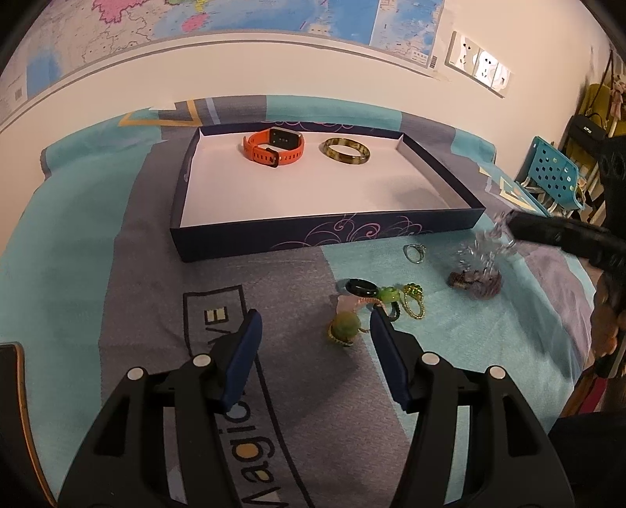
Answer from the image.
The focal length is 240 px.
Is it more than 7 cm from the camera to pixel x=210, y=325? yes
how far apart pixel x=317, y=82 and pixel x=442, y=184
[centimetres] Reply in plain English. approx 25.4 cm
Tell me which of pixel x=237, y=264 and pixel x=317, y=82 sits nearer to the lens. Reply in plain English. Pixel x=237, y=264 is closer to the camera.
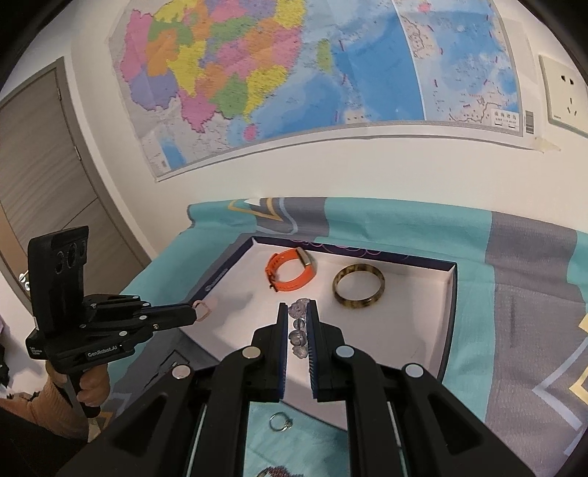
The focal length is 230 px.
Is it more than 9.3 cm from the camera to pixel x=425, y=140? yes
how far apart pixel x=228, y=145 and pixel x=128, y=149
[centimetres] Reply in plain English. approx 61.1 cm
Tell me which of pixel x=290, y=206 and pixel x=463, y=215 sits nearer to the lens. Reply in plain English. Pixel x=463, y=215 is closer to the camera.
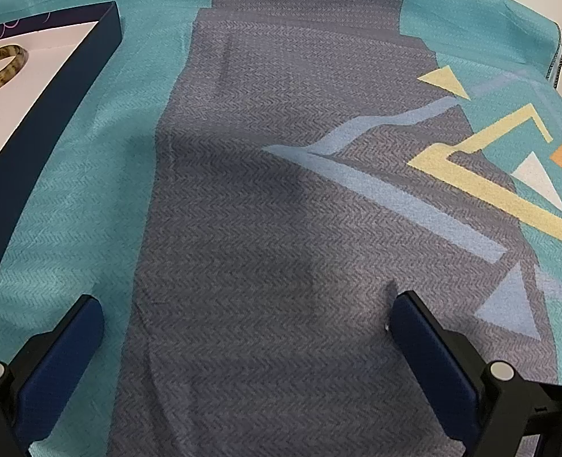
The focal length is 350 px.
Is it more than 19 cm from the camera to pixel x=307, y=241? no
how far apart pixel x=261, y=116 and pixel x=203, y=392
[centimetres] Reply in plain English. approx 12.2 cm
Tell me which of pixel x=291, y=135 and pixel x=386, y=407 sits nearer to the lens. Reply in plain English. Pixel x=386, y=407 is closer to the camera.
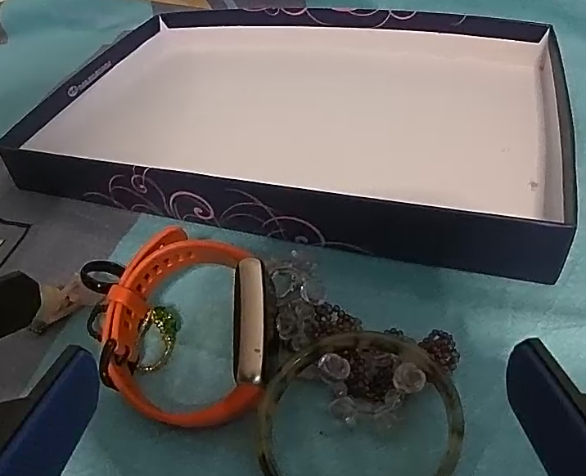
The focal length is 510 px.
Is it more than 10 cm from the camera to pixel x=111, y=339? yes
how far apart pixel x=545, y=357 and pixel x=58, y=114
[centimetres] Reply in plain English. approx 30.7 cm
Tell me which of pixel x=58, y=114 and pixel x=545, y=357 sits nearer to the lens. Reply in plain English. Pixel x=545, y=357 is closer to the camera.
